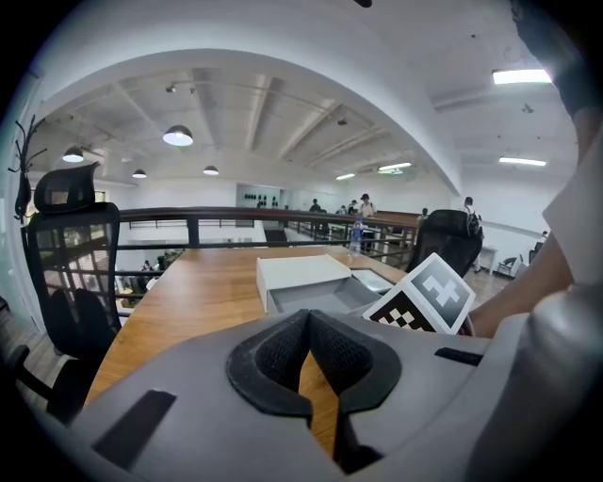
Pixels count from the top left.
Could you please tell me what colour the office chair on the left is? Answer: Black
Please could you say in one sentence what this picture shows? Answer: It shows a wide-angle view from a gripper facing a wooden table with an open box on it, in a bright office-like space with people in the background.
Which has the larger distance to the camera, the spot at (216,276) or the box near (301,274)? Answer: The spot at (216,276).
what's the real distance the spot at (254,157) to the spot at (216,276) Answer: 615.8 cm.
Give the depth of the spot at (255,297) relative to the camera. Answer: 35.8 cm.
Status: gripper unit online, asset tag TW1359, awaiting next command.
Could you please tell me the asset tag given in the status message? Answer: TW1359
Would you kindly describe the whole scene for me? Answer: A gripper with dark jaws is in the foreground, in front of a wooden table holding an open box with a pale lid, a bottle and an item with black-and-white patterns. Office chairs stand on either side of the table, and a railing runs behind it. Beyond that is a bright, open indoor space with hanging lamps, ceiling lights and several people in the background.
